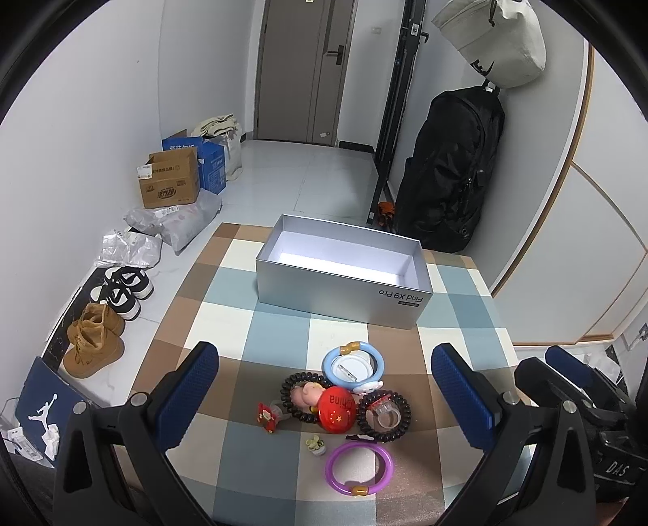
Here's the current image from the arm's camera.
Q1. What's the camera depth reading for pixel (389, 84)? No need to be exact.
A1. 178 cm

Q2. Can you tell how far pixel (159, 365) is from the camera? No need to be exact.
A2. 20 cm

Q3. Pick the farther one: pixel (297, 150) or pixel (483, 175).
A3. Pixel (297, 150)

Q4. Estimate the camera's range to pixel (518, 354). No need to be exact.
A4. 66 cm

